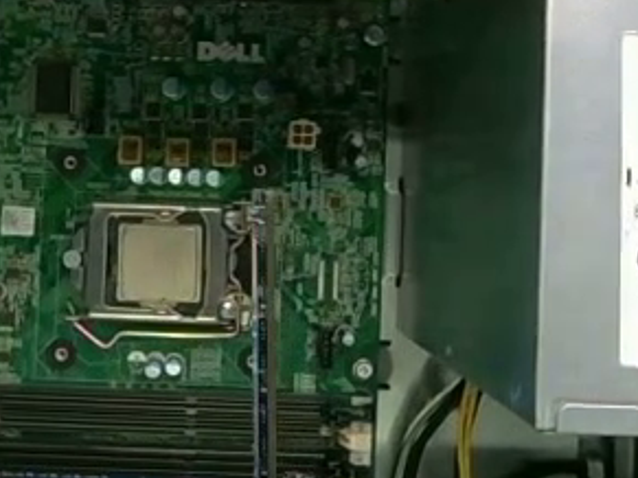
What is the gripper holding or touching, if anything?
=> It isn't clear from this photo, because no gripper fingers can be plainly seen.
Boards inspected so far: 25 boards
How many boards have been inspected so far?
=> 25 boards have been inspected so far.
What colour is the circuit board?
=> The circuit board is green.
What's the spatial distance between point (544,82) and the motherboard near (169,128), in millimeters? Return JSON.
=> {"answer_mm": 168}
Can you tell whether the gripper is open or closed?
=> No, the gripper's jaws can't be clearly seen in this photo.
